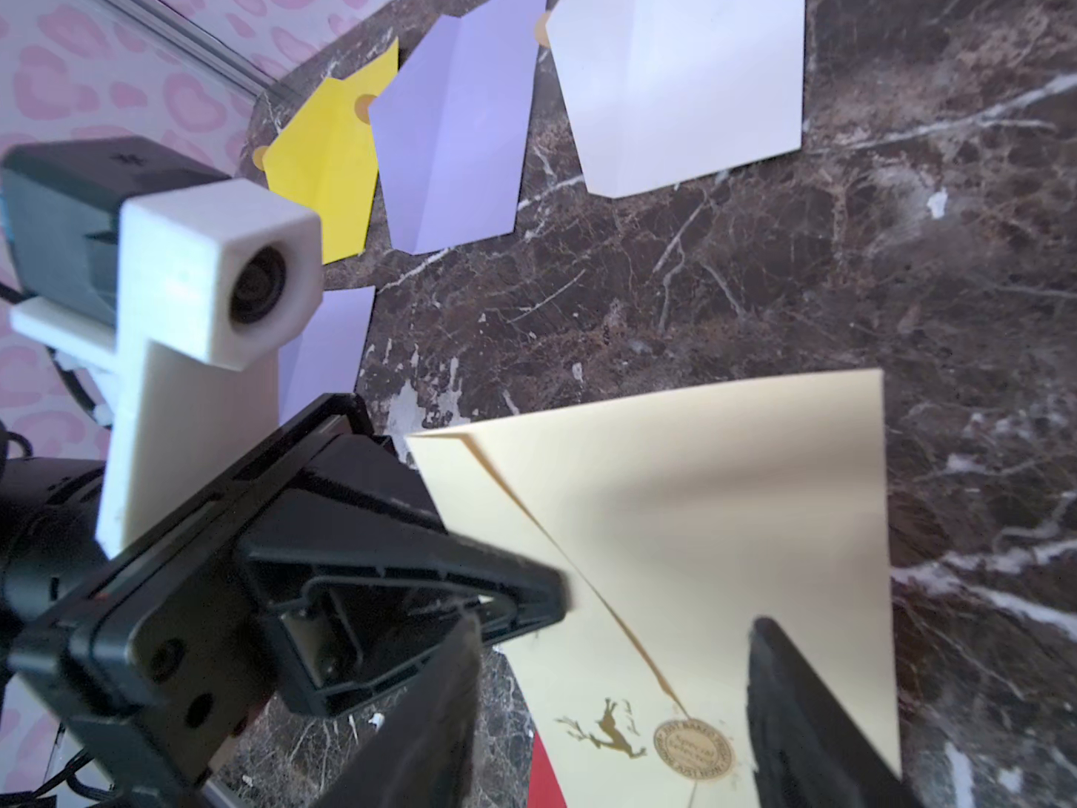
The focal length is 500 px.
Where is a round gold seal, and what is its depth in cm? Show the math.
Location: (691, 752)
Opposite edges: (655, 729), (730, 766)
Apparent size = sqrt((730 - 655)^2 + (766 - 729)^2) = 84 px
Physical size: about 2.4 cm
Depth = focal length * physical size / apparent size = 500 * 2.4 / 84 = 14.3 cm
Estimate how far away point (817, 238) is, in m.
0.237
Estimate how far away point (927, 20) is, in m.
0.233
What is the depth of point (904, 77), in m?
0.232
